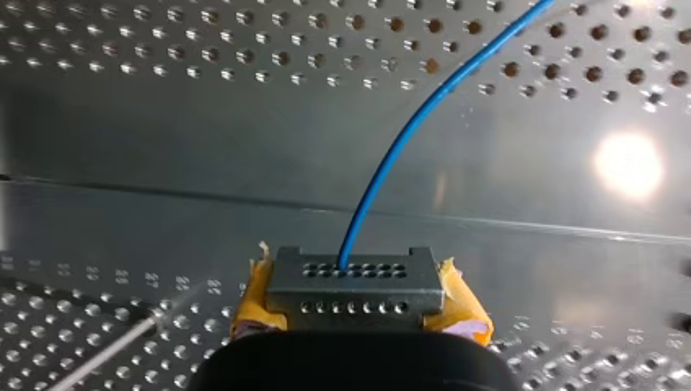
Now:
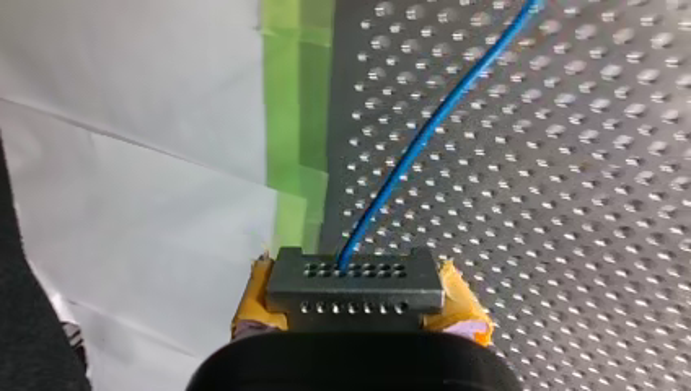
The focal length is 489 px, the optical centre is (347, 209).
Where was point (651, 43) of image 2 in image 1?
[145, 378]
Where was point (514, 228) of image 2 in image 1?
out of view
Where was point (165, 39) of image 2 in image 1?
out of view
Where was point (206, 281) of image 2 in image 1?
out of view
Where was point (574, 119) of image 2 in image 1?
out of view
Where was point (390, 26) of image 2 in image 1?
out of view
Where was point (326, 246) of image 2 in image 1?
out of view
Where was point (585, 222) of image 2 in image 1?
out of view
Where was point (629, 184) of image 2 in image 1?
out of view
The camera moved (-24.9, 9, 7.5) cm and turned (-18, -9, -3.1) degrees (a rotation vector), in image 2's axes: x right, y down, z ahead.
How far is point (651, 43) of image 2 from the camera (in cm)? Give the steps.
Match in image 1: (145, 378)
Lens distortion: small
With the camera's turn undone = (145, 378) rotated by (18, 9, 3.1) degrees = (234, 206)
Parallax in x = 234 - 651 = -417 px
Pixels from centre = 234 - 347 = -113 px
Depth = (focal length * move right - pixels from centre * move ahead) / parallax = (489 * (-24.9) - (-113) * 7.5) / (-417) = (-12176.1 - (-847.5)) / (-417) = -11328.6 / (-417) = 27.2 cm
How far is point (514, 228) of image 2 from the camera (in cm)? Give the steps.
Match in image 1: out of view, so can't triangulate
Depth ≈ 35.0 cm
